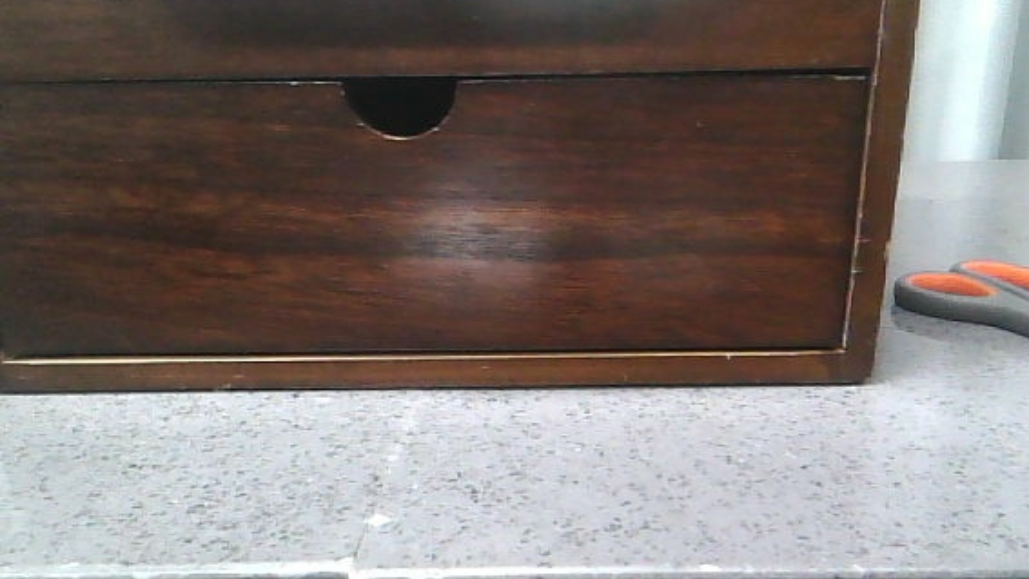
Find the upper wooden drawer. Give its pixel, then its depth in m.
(53, 26), 0.300 m
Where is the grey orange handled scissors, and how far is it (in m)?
(966, 291), 0.434 m
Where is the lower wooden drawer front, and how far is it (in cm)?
(142, 218), 32.5 cm
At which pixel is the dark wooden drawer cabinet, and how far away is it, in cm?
(699, 184), 31.8 cm
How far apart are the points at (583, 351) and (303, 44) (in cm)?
14.5
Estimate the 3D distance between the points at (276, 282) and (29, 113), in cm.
9.9
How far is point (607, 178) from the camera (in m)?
0.32
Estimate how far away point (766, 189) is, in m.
0.32
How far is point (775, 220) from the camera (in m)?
0.32
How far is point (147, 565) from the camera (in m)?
0.24
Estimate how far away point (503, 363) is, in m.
0.34
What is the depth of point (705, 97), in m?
0.31
